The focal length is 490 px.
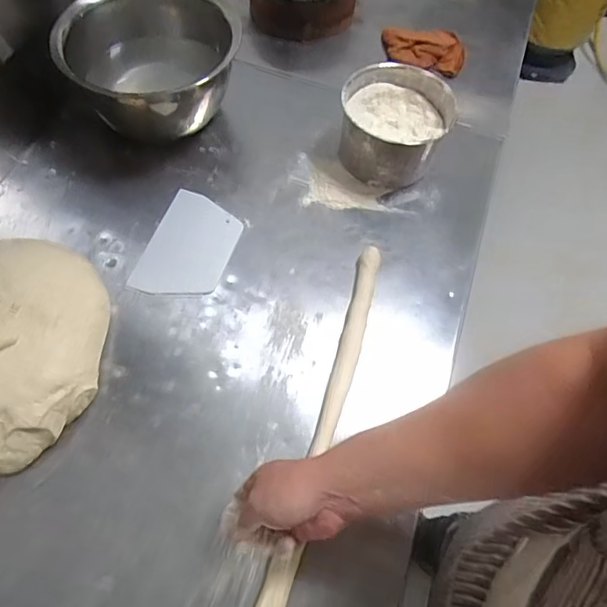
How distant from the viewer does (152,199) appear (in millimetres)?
793

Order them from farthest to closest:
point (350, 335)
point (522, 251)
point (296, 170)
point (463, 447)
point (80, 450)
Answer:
point (522, 251), point (296, 170), point (350, 335), point (80, 450), point (463, 447)

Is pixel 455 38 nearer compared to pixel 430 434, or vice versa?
pixel 430 434

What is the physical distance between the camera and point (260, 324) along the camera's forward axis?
2.289 feet

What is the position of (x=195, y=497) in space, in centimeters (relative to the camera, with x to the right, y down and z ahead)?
(-12.8, 22.8, 59.3)

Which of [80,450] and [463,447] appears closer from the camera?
[463,447]

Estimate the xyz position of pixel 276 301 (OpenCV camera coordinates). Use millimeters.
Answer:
(-40, -4, 720)

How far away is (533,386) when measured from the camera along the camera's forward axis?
0.369 meters

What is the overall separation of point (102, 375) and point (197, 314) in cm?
14.8

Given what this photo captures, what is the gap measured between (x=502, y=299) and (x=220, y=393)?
5.185 ft

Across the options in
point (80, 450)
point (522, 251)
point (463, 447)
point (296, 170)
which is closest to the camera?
point (463, 447)

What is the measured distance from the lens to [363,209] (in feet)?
2.663

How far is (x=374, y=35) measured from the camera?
3.442 feet

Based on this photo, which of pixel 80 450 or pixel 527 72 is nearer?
pixel 80 450

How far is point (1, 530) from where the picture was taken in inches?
21.82

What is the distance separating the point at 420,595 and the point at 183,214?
110.5cm

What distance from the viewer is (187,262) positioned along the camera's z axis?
72.9cm

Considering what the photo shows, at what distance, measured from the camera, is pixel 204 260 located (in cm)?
73.4

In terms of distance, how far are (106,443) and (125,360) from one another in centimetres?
10.8

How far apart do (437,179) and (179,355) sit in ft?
1.746

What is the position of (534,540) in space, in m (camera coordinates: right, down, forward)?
(0.222, 0.227, 0.506)

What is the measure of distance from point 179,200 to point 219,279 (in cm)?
15.9

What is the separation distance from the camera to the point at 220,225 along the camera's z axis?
2.531 ft
